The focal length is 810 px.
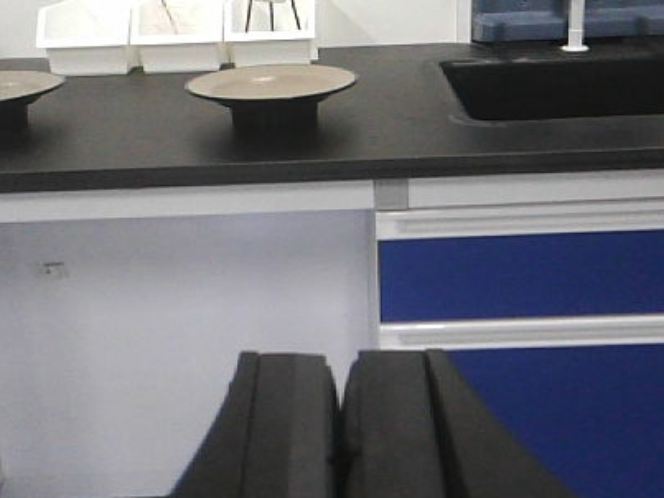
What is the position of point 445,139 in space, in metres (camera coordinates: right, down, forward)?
(0.135, -0.130, 0.961)

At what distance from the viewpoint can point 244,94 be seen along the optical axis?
104.8 cm

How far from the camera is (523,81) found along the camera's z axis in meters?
1.384

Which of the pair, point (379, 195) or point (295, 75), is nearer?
point (379, 195)

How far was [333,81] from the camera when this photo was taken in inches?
42.55

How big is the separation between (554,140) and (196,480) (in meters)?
0.902

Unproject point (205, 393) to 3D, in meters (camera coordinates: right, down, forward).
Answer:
(-0.225, 0.255, 1.471)

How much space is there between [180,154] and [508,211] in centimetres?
38.8

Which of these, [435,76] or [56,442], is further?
[56,442]

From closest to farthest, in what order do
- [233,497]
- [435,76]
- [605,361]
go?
[233,497] → [605,361] → [435,76]

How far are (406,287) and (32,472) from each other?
91.8cm

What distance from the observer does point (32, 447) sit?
1.515 metres

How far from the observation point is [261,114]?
3.372ft

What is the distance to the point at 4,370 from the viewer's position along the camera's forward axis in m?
1.453

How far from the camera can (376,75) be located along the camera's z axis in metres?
1.321

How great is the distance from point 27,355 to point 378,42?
87.2 centimetres

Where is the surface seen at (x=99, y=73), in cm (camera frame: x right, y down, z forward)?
(-40.5, -30.6, 141.1)

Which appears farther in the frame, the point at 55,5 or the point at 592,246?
the point at 55,5

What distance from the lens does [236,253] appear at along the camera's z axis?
1367 mm

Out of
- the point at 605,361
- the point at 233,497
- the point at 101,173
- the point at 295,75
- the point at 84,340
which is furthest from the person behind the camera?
the point at 84,340

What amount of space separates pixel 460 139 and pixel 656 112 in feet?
1.983

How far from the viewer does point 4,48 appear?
1613mm

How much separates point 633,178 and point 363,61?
0.643 meters
